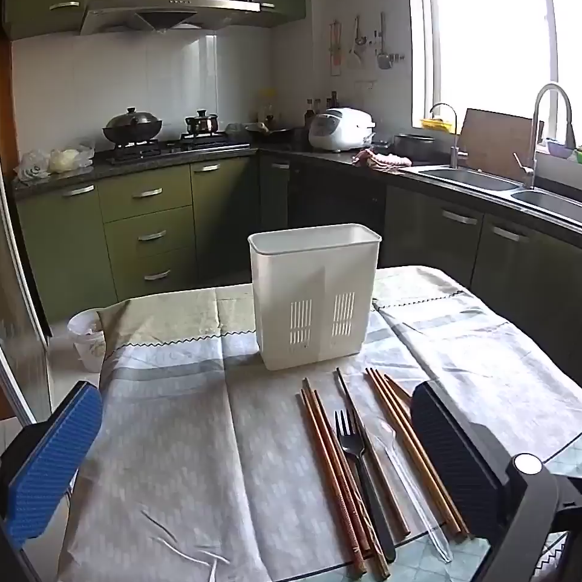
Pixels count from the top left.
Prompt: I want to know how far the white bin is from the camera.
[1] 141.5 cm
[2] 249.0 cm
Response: [1]

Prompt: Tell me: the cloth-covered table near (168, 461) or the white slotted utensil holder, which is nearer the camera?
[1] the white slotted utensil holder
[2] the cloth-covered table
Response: [2]

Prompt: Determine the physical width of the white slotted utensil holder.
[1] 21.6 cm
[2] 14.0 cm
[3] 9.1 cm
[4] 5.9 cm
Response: [2]

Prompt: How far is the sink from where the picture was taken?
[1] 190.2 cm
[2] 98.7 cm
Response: [2]

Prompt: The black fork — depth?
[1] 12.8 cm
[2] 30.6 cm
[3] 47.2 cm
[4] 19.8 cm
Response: [2]

